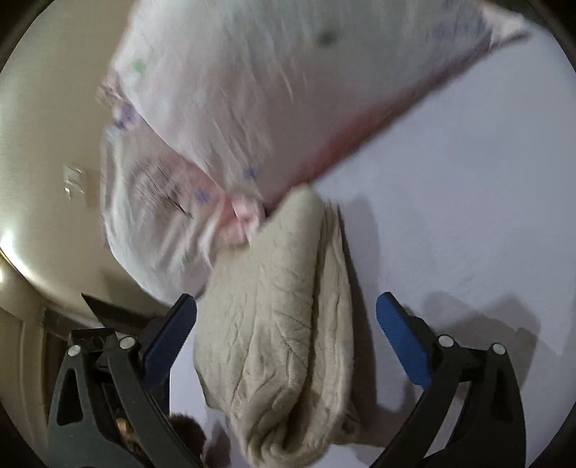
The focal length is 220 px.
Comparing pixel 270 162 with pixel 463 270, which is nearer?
pixel 463 270

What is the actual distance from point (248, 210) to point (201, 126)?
124 mm

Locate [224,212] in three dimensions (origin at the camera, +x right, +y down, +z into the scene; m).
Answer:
(-0.092, -0.034, 0.309)

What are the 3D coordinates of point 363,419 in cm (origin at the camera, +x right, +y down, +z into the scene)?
(4.7, 11.4, 9.6)

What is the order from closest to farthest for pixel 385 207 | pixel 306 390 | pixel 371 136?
pixel 306 390 < pixel 385 207 < pixel 371 136

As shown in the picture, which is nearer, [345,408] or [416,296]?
[345,408]

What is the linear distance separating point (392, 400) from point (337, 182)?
0.654ft

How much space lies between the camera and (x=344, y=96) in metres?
0.16

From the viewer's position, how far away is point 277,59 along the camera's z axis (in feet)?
0.46

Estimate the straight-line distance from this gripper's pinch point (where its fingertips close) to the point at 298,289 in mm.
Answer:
20

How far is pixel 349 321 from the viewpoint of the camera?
0.426 ft

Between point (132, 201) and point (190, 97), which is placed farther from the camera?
point (132, 201)

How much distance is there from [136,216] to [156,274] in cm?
15.1

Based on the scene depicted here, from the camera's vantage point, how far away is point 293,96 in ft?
0.55

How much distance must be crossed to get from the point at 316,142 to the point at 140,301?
1.27 metres

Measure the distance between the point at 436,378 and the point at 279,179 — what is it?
0.23 metres

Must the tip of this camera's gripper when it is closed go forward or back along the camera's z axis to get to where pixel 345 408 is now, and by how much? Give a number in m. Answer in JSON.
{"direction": "back", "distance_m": 0.040}

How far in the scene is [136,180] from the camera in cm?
28.9

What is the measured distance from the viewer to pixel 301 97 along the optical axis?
6.63 inches

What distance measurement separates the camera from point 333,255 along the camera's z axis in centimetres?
17.0

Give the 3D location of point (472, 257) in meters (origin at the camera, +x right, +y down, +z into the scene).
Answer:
(0.102, 0.012, 0.092)

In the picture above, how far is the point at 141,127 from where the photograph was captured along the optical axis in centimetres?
25.4

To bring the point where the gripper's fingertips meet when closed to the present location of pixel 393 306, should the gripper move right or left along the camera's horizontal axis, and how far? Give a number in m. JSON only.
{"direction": "right", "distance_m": 0.046}

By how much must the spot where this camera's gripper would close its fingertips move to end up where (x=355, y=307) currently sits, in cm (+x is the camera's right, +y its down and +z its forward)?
(4.6, 1.4, 1.8)

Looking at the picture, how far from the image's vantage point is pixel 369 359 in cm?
11.9

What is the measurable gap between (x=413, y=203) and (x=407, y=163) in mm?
38

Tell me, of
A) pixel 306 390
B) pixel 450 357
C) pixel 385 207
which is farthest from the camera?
pixel 385 207
